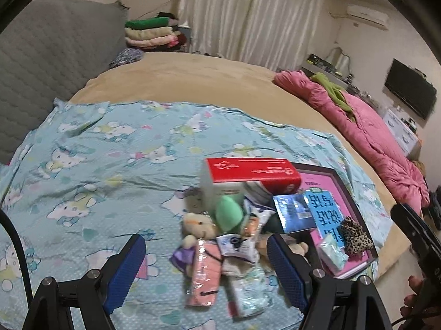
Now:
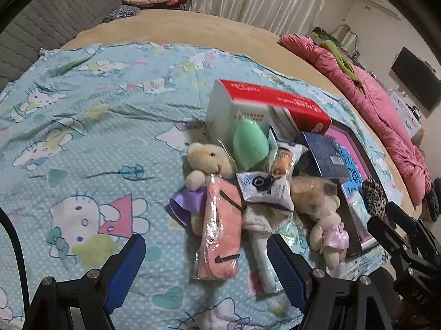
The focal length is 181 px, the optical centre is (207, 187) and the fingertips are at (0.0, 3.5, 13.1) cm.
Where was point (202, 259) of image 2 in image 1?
[192, 293]
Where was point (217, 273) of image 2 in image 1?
[202, 302]
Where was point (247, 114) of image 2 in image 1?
[225, 190]
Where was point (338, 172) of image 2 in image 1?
[303, 226]
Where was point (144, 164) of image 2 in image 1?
[153, 228]
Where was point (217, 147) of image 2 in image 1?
[204, 216]
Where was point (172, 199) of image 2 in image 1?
[174, 254]
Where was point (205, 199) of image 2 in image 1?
[194, 255]
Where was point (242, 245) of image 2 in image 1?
[222, 284]
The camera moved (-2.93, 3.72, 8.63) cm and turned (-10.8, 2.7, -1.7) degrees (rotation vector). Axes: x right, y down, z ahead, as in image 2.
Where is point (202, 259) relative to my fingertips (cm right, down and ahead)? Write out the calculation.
Same point in image 1: (192, 293)
Lens distortion: too large to triangulate
Estimated depth ≈ 14.0 cm
Right of the camera ≈ -0.4 cm
Down from the camera ≈ 5.9 cm
Offset = (right, down, depth) - fingertips = (-0.4, 5.9, 14.0) - (0.0, 3.5, 13.1) = (-0.4, 2.4, 0.9) cm
Is that point where the fingertips would close? no
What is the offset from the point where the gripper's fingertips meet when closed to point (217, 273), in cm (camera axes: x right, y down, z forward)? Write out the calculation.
Same point in image 1: (202, 302)
Lens distortion: too large to triangulate
Estimated depth ≈ 13.8 cm
Right of the camera ≈ 0.8 cm
Down from the camera ≈ 7.1 cm
Offset = (right, down, depth) - fingertips = (0.8, 7.1, 13.8) - (0.0, 3.5, 13.1) = (0.8, 3.6, 0.7) cm
Is that point where the fingertips would close? no
